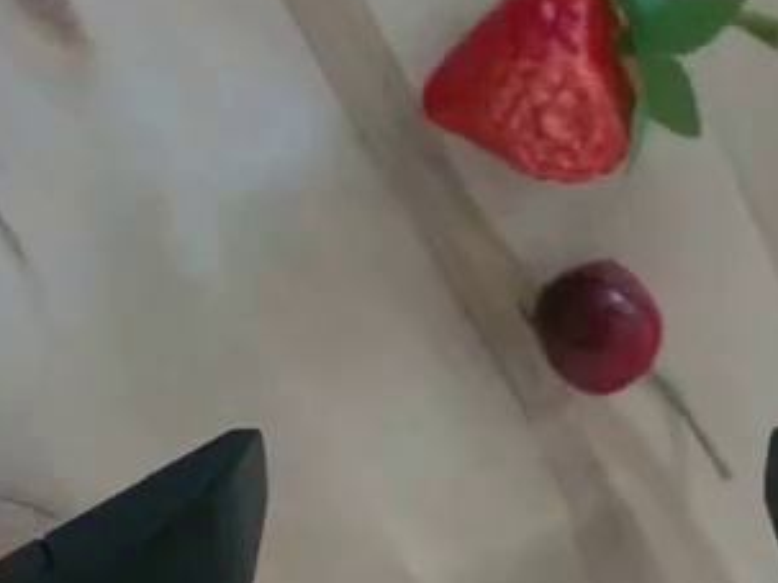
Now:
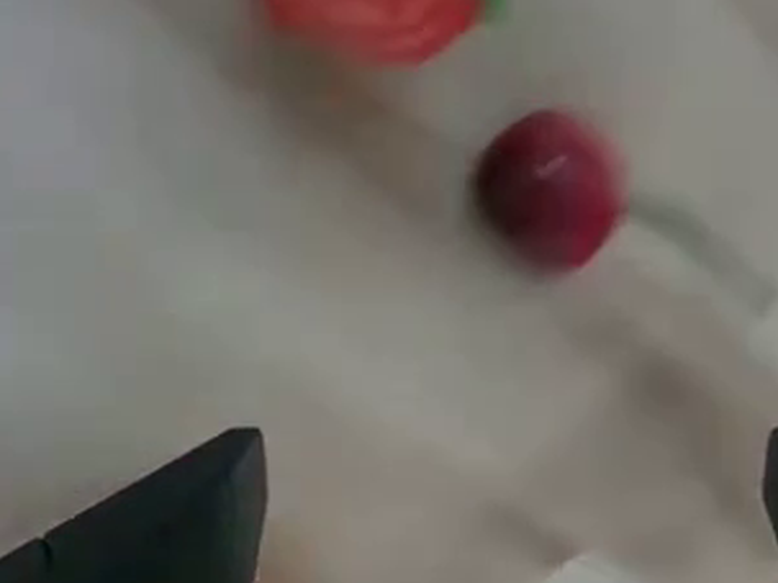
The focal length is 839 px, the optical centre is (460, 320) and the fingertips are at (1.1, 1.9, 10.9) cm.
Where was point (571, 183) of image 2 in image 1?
[631, 321]
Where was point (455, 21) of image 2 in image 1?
[603, 164]
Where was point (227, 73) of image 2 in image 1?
[360, 137]
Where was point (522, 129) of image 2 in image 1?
[597, 269]
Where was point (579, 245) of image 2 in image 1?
[622, 376]
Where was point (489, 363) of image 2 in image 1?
[467, 470]
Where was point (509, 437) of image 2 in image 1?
[462, 549]
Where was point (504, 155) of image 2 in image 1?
[581, 280]
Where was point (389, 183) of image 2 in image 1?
[449, 277]
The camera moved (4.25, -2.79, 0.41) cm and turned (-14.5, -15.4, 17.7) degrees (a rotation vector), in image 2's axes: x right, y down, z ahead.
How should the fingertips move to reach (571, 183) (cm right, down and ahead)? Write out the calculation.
Same point in image 1: (631, 321)
Lens distortion: small
With the camera's turn undone = (631, 321) rotated by (14.5, 15.4, -17.7) degrees = (852, -4)
Shift in x = 852 - 571 = 281 px
Pixels from centre = 852 - 460 = 392 px
Depth = (focal length * move right - pixels from centre * move ahead) / shift = (839 * 4.25 - 392 * 0.41) / 281 = (3565.75 - 160.72) / 281 = 3405.03 / 281 = 12.1 cm
Right of the camera = (x - centre x) * depth / focal length = (571 - 460) * 12.1 / 839 = 1.6 cm
Down from the camera = (y - centre y) * depth / focal length = (183 - 320) * 12.1 / 839 = -2.0 cm
From the fingertips = (right, down, depth) - fingertips = (1.6, -2.0, 12.1) - (1.1, 1.9, 10.9) = (0.5, -3.9, 1.2) cm
Would closing now pinch that exact spot? no
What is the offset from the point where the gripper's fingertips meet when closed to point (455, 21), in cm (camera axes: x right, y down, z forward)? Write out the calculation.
Same point in image 1: (603, 164)
Lens distortion: small
With the camera's turn undone = (603, 164) rotated by (14.5, 15.4, -17.7) degrees = (773, -177)
Shift in x = 773 - 455 = 318 px
Pixels from centre = 773 - 460 = 313 px
Depth = (focal length * move right - pixels from centre * move ahead) / shift = (839 * 4.25 - 313 * 0.41) / 318 = (3565.75 - 128.33) / 318 = 3437.42 / 318 = 10.8 cm
Right of the camera = (x - centre x) * depth / focal length = (455 - 460) * 10.8 / 839 = -0.1 cm
Down from the camera = (y - centre y) * depth / focal length = (21 - 320) * 10.8 / 839 = -3.8 cm
From the fingertips = (right, down, depth) - fingertips = (-0.1, -3.8, 10.8) - (1.1, 1.9, 10.9) = (-1.2, -5.7, -0.1) cm
Would closing now pinch that exact spot? no
